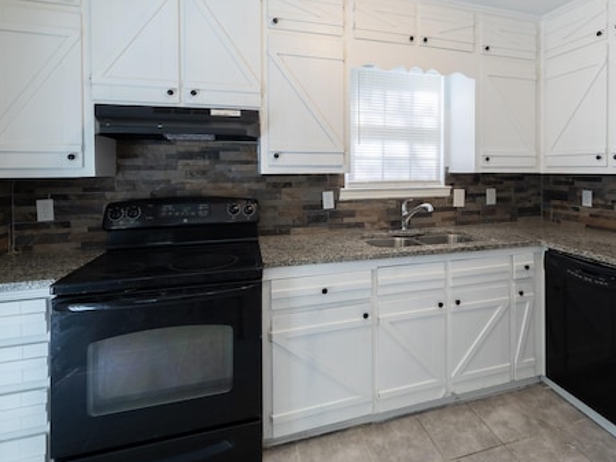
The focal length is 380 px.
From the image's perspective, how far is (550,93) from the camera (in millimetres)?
2649

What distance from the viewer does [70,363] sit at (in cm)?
151

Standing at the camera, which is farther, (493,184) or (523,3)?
(493,184)

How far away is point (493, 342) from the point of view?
226cm

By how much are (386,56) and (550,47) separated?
4.20ft

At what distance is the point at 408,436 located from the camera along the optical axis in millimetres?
1972

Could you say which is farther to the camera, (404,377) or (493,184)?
(493,184)

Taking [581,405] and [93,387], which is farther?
[581,405]

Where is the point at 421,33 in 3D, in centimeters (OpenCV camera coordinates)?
(72, -124, 241)

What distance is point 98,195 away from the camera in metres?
2.27

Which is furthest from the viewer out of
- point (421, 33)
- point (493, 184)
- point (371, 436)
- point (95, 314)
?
point (493, 184)

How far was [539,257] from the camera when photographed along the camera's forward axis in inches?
92.1

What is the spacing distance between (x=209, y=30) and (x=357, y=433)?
2289mm

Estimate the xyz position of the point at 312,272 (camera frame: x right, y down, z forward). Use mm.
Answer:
(25, 209, 1913)

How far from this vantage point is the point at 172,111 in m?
1.92

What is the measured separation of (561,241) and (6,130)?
9.92ft

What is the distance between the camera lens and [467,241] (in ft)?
7.82

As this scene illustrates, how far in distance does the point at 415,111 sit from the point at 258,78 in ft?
4.22

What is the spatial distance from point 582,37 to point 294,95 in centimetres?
191

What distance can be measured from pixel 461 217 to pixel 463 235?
1.24ft

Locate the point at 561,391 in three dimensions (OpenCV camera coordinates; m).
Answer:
(1.55, 0.98, 2.25)

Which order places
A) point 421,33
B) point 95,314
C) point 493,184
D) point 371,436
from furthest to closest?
point 493,184, point 421,33, point 371,436, point 95,314

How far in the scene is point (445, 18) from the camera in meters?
2.45
